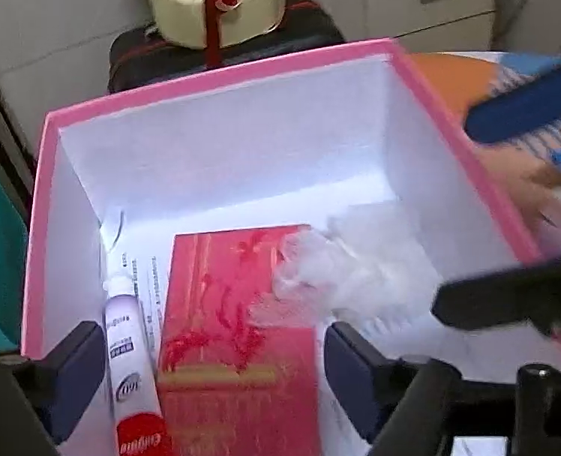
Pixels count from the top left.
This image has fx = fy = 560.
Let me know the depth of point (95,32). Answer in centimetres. 86.1 centimetres
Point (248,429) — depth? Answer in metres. 0.271 metres
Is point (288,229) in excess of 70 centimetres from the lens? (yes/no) No
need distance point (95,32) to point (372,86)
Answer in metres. 0.695 metres
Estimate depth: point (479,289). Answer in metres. 0.136 metres
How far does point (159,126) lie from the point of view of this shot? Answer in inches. 12.3 inches
